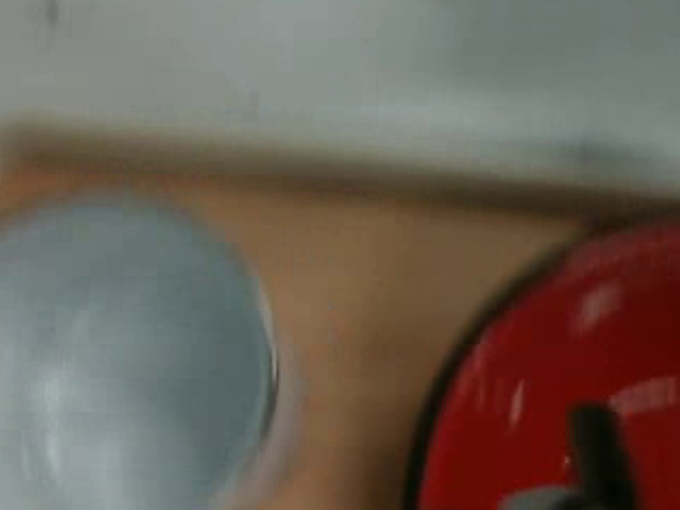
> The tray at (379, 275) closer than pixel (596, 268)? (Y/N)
N
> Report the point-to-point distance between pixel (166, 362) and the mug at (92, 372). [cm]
They're about 1.9 centimeters apart.
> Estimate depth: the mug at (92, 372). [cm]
It's 35.1 centimeters away.
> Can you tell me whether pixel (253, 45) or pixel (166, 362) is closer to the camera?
Closer: pixel (166, 362)
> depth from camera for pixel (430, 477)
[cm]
Pixel (430, 477) sits about 33.5 centimeters away.
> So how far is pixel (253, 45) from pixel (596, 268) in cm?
~14.1 centimeters
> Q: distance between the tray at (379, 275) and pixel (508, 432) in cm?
Roughly 7.0 centimeters.
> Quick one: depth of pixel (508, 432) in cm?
Around 35.0 centimeters.
